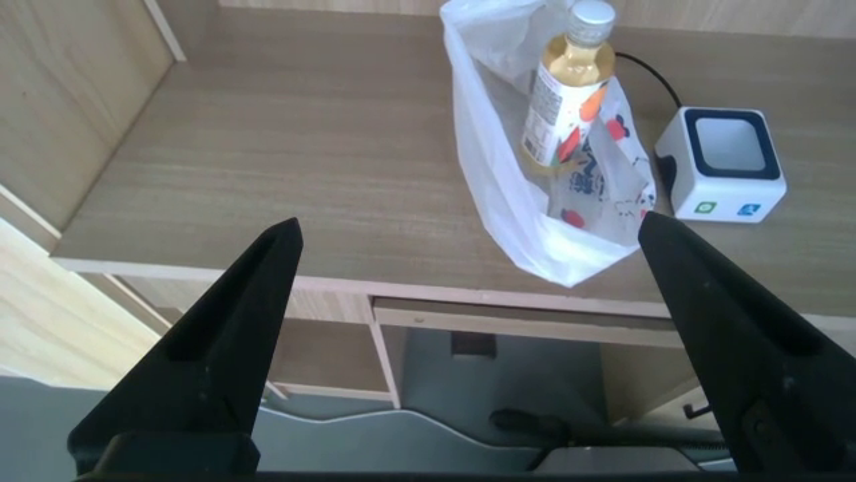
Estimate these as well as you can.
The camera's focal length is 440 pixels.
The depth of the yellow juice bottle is 39.7 cm.
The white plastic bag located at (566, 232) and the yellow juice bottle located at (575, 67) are 16.1 cm apart.
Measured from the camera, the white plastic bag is 34.8 cm away.
